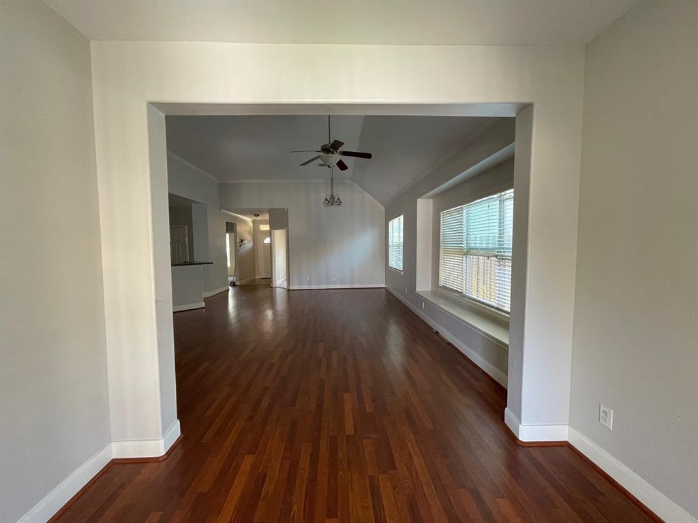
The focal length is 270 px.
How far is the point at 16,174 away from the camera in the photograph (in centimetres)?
122

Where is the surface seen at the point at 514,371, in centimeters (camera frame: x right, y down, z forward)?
(119, 79, 194)

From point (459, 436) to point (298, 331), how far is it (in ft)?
9.74

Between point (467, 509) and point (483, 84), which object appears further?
point (483, 84)

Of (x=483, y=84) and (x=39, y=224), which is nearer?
(x=39, y=224)

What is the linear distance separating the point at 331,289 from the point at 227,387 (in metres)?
5.78

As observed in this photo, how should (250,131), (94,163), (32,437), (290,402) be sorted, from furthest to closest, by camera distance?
(250,131), (290,402), (94,163), (32,437)

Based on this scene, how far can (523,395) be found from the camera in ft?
6.09

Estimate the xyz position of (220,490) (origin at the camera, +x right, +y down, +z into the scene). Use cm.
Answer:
(-72, 128, 151)

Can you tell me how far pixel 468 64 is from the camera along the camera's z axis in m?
1.72

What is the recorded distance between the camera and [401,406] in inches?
89.7

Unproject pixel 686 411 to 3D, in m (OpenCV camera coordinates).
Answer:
(1.53, 0.68, 1.23)

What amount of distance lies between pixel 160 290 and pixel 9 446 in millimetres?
900

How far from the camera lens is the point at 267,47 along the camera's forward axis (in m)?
1.67

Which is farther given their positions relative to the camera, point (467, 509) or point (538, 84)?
point (538, 84)

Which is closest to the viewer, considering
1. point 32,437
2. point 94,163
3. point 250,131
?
point 32,437

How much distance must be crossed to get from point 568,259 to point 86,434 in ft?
10.3

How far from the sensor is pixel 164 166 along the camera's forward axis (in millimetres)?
1877

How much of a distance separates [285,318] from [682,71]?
5.25 meters

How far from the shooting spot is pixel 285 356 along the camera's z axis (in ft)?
11.1

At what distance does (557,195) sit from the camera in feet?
5.80

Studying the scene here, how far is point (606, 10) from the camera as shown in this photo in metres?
1.45

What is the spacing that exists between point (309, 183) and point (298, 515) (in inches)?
307
